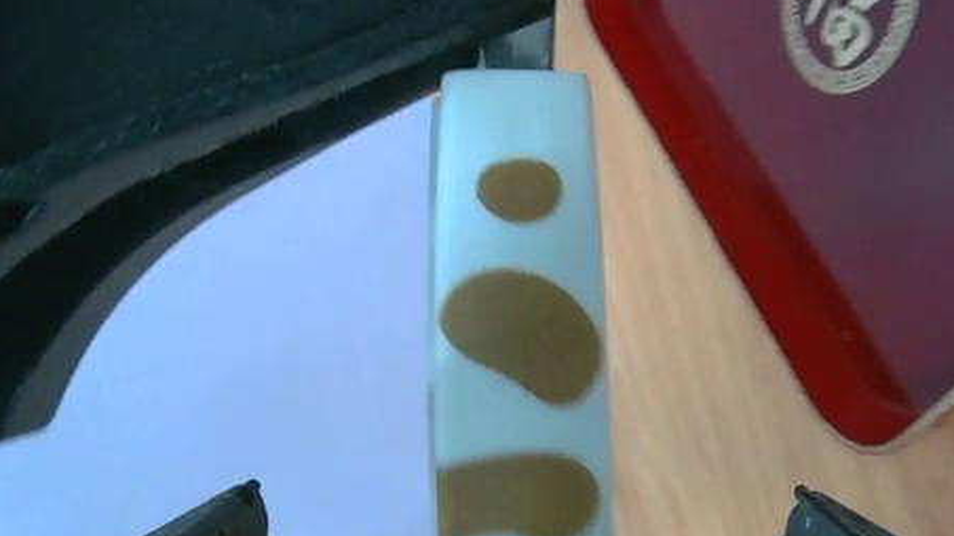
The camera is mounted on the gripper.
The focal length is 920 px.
Is the closest approach of the TCP's axis to the red tray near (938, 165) within 2 in? Answer yes or no. -> No
Is the red tray beyond where the jaws end up after a 3 in advance along their pointing direction? Answer yes or no. -> Yes
